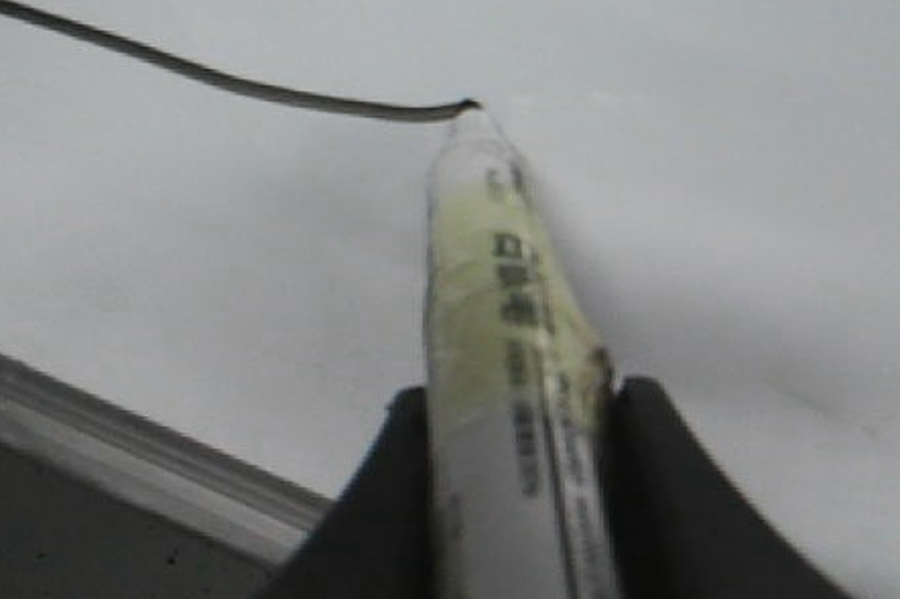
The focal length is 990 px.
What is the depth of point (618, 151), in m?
0.167
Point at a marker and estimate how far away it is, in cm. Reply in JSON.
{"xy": [519, 376], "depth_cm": 9.6}
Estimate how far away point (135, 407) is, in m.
0.210
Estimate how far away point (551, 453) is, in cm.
8.9
